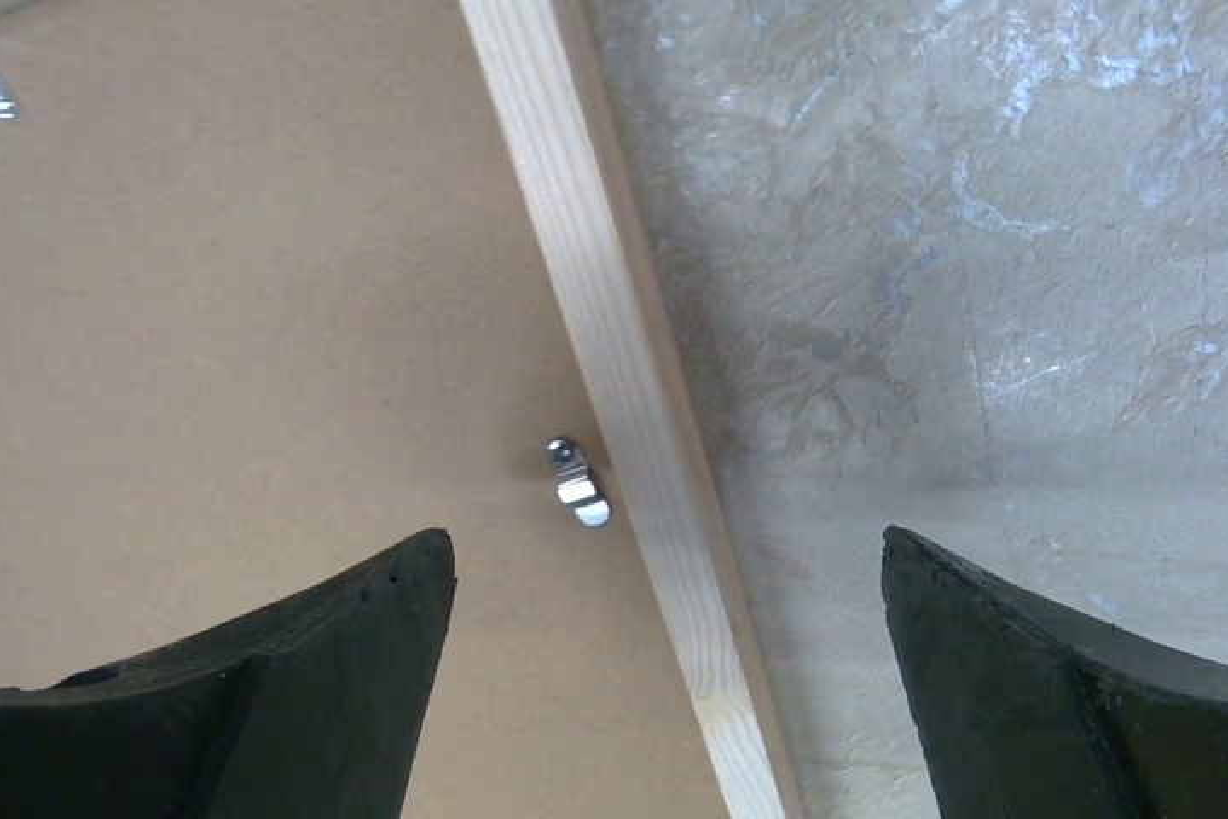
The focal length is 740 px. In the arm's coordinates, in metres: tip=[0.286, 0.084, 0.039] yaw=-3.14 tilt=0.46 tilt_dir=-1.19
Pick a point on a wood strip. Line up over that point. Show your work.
Wood strip: at (532, 38)
Spot straight below the gripper: (680, 508)
Error right in the image ≈ -0.026 m
Error up in the image ≈ 0.093 m
Image right, in the arm's axes = (cos(yaw), sin(yaw)) = (cos(-3.14), sin(-3.14)) = (-1.000, -0.002)
Image up, in the arm's axes = (-sin(yaw), cos(yaw)) = (0.002, -1.000)
Move = error right * image right + error up * image up = -0.026 * (-1.000, -0.002) + 0.093 * (0.002, -1.000) = (0.026, -0.093) m
New position = tip + move = (0.286, 0.084) + (0.026, -0.093) = (0.312, -0.009) m
Length of the move = sqrt(0.026^2 + (-0.093)^2) = 0.097 m
Lined up already (within 0.02 m)? 0.097 >= 0.02, so no
